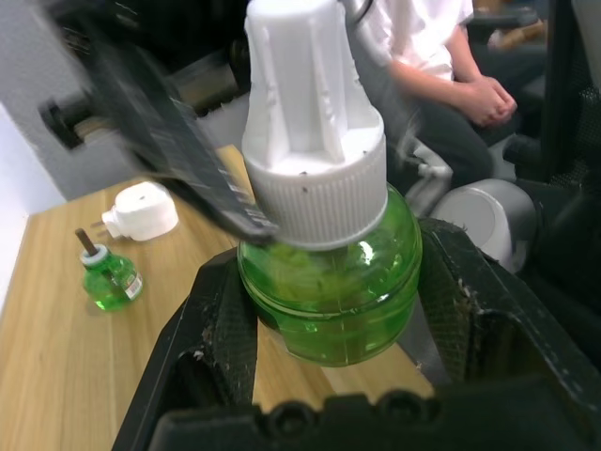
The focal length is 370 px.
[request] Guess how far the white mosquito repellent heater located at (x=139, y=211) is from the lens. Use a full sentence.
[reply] From the lens, the white mosquito repellent heater located at (x=139, y=211) is about 381 mm away.
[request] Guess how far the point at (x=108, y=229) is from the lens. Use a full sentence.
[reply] From the lens, the point at (x=108, y=229) is about 401 mm away.
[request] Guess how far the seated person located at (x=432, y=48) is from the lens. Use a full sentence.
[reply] From the lens, the seated person located at (x=432, y=48) is about 910 mm away.
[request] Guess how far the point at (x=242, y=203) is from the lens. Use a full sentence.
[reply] From the lens, the point at (x=242, y=203) is about 71 mm away.
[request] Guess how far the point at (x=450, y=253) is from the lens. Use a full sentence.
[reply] From the lens, the point at (x=450, y=253) is about 75 mm away.
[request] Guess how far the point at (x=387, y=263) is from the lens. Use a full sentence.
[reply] From the lens, the point at (x=387, y=263) is about 75 mm away.
